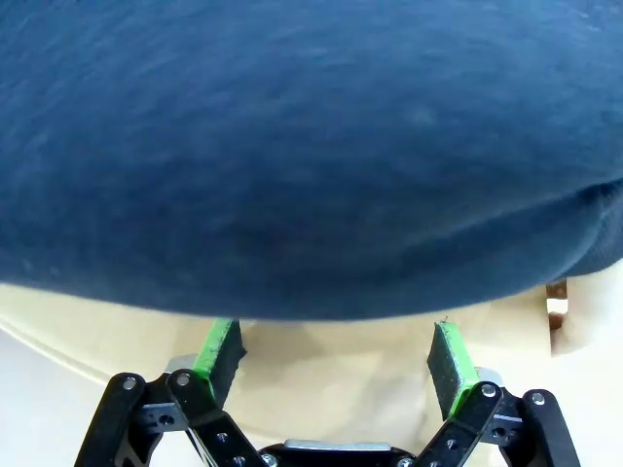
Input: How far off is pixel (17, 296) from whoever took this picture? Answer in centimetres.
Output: 25.6
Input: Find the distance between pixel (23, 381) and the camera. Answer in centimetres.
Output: 21.4
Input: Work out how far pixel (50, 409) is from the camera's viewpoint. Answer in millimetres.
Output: 206
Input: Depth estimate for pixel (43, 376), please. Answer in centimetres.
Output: 22.0
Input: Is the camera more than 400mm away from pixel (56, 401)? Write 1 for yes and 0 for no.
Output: 0
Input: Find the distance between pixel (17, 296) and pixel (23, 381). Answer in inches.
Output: 3.5
